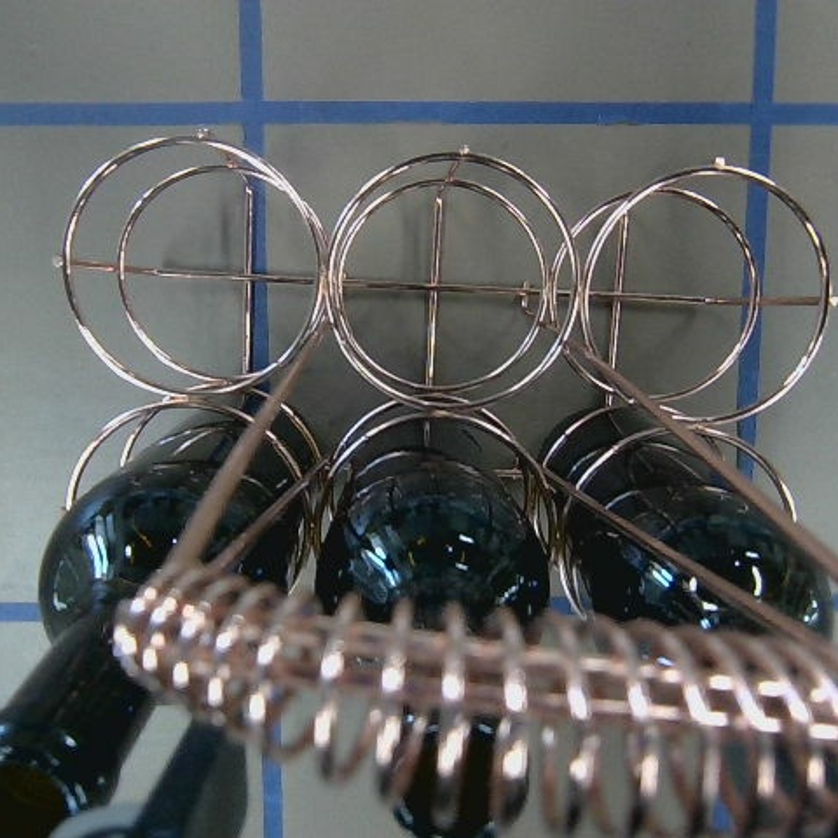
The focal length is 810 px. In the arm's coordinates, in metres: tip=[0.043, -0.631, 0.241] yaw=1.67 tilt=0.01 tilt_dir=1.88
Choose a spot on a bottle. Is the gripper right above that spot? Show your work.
Bottle: at (42, 760)
Spot straight below the gripper: (478, 717)
Offset right in the picture ≈ -0.078 m
Offset up in the picture ≈ 0.002 m
Picture right, in the arm's axes = (cos(yaw), sin(yaw)) = (cos(1.67), sin(1.67)) = (-0.099, 0.995)
Picture up, in the arm's axes = (-sin(yaw), cos(yaw)) = (-0.995, -0.099)
Move = offset right · picture right + offset up · picture up = -0.078 · (-0.099, 0.995) + 0.002 · (-0.995, -0.099) = (0.006, -0.078) m
Goal = tip + move = (0.043, -0.631) + (0.006, -0.078) = (0.049, -0.709) m
Length of the move = √(0.006² + (-0.078)²) = 0.078 m
Lined up (within 0.02 m)? 0.078 ≥ 0.02, so no
